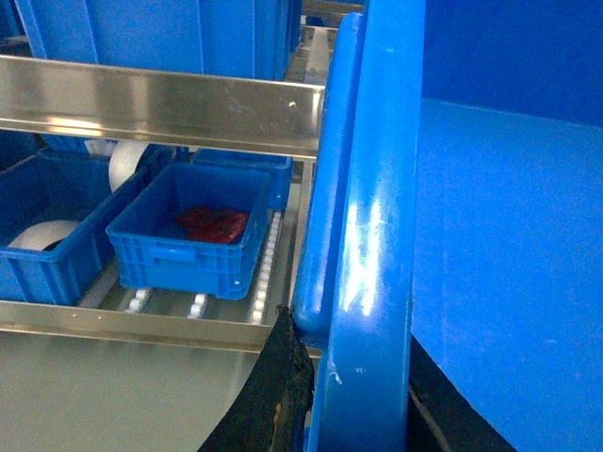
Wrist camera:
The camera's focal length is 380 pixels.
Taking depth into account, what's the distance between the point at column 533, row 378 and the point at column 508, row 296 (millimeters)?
approx. 50 mm
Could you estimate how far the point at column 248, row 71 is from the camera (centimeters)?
approx. 46.4 cm
